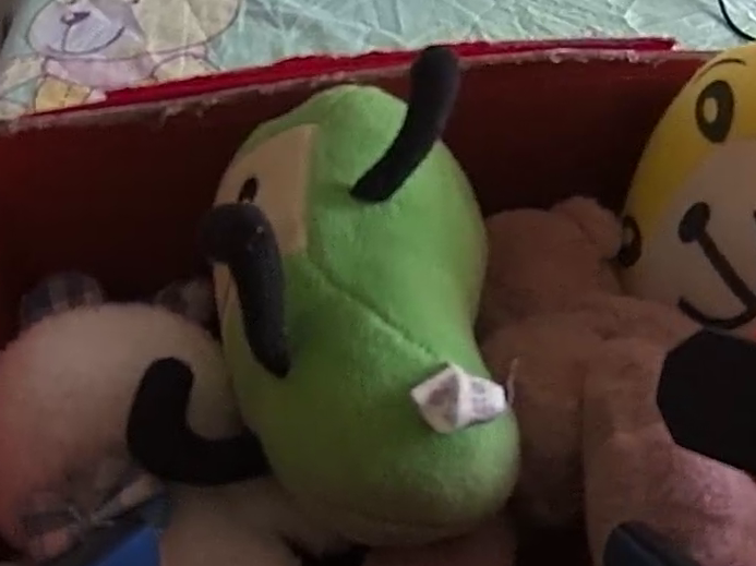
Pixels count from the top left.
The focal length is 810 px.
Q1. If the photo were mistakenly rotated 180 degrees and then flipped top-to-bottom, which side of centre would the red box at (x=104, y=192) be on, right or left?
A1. right

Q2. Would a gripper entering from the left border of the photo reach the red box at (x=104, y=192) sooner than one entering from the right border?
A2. yes

